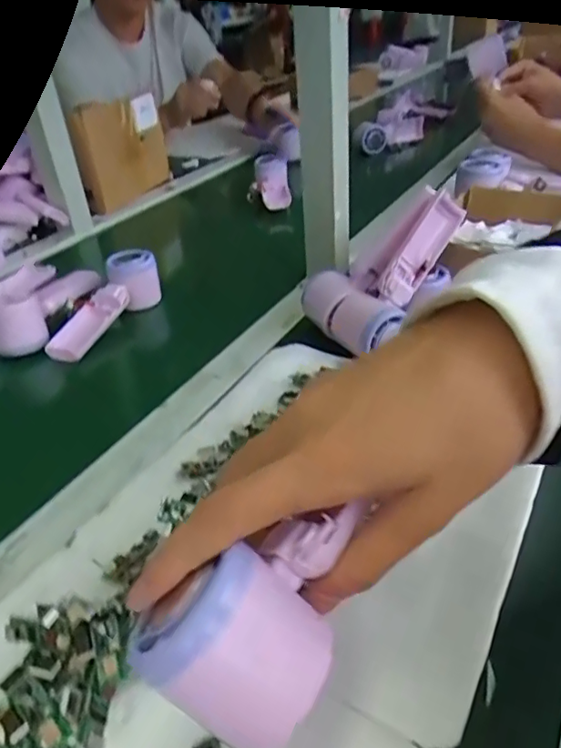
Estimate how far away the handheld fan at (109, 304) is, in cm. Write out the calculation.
Endpoints: (44, 347), (157, 266)
Physical size ~ 15.3 cm
Apparent size = sqrt((157 - 44)**2 + (347 - 266)**2) = 139 px
Focal length ~ 560 px
Depth = focal length * physical size / apparent size = 560 * 15.3 / 139 = 61.6 cm
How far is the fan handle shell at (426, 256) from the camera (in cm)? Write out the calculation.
Endpoints: (454, 200), (387, 300)
Physical size ~ 11.1 cm
Apparent size = sqrt((454 - 387)**2 + (300 - 200)**2) = 120 px
Depth = focal length * physical size / apparent size = 560 * 11.1 / 120 = 51.8 cm
